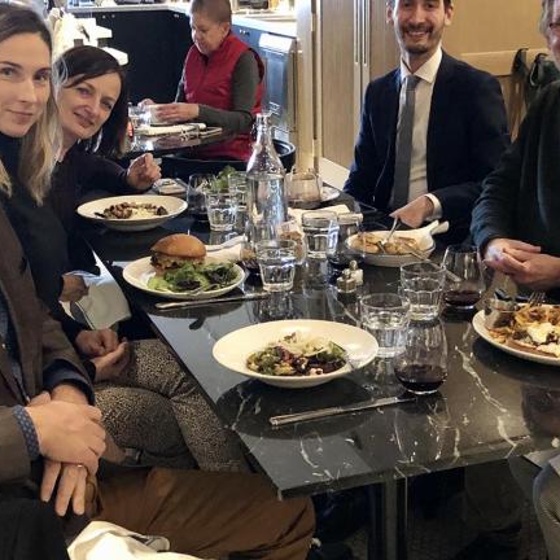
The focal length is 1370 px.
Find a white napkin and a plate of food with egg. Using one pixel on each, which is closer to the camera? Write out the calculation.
White napkin: at (99, 301), depth ~ 289.6 cm
Plate of food with egg: at (555, 336), depth ~ 210.4 cm
Comparison: 210.4 < 289.6
Answer: plate of food with egg
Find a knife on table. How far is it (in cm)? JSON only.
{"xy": [338, 410], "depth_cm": 194.5}
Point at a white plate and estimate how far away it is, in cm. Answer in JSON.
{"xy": [280, 328], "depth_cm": 218.6}
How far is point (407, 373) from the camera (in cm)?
198.0
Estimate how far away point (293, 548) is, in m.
2.22
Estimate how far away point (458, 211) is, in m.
3.02
